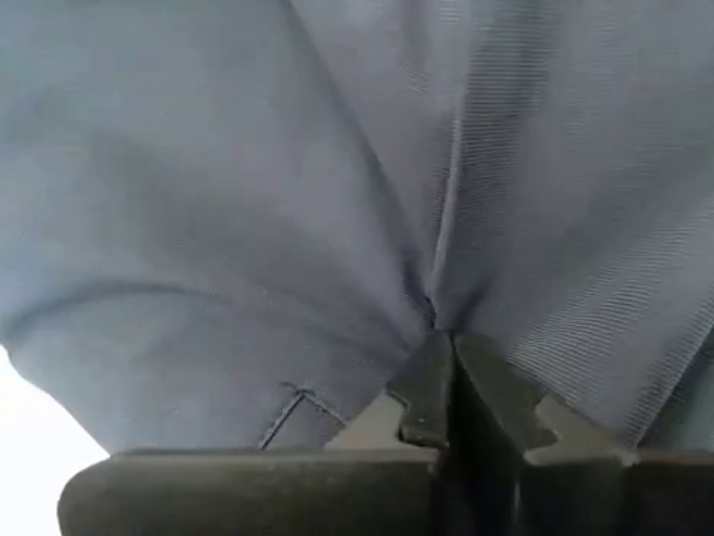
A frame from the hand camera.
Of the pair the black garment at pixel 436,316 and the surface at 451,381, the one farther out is the black garment at pixel 436,316.
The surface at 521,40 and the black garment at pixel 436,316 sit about 6.6cm from each other.
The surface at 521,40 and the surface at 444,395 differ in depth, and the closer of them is the surface at 444,395.
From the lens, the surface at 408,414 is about 6.6cm away.
